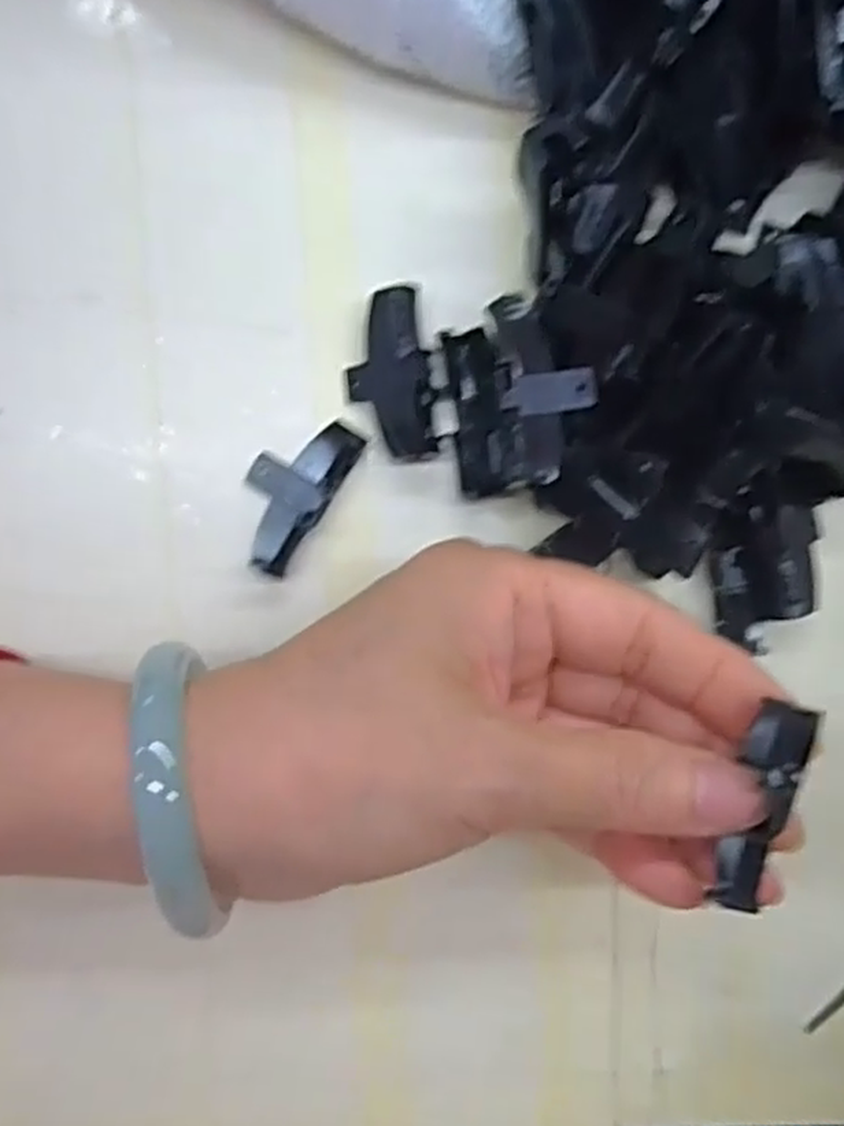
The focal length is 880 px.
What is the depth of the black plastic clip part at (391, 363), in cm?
21.6
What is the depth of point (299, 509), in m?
0.21
